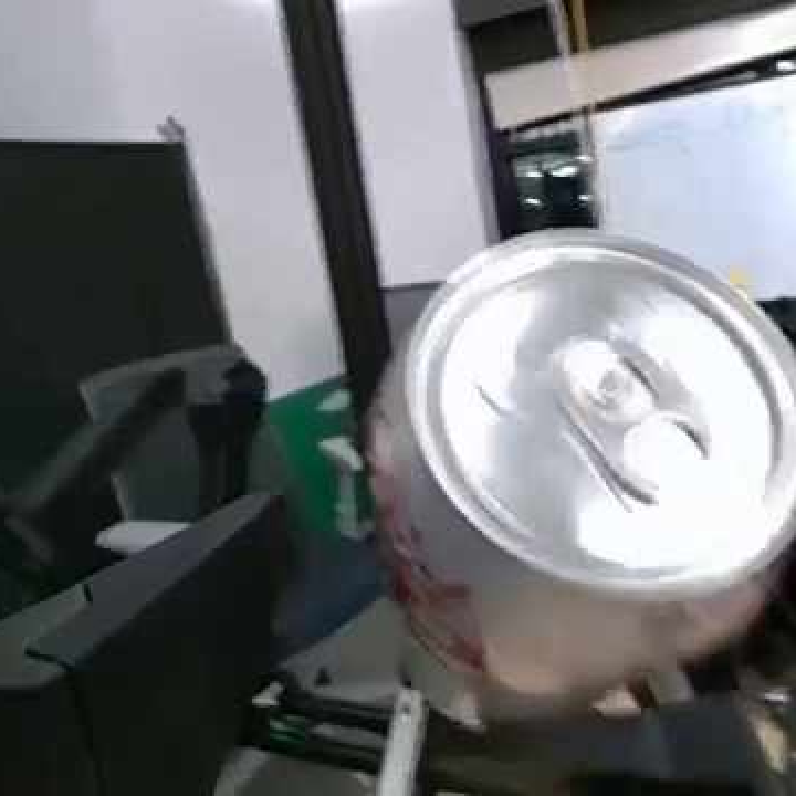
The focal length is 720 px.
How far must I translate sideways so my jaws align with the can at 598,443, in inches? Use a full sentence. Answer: The horizontal offset in the image from the tool tip to the can at 598,443 is 0.2 inches right.
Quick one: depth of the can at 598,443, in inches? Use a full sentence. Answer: The can at 598,443 lies at roughly 4.1 inches from the camera.
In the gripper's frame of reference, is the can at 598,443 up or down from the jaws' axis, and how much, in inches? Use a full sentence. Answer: In the wrist view, the vertical jog that puts the tool tip in line with the can at 598,443 is 0.5 inches up.
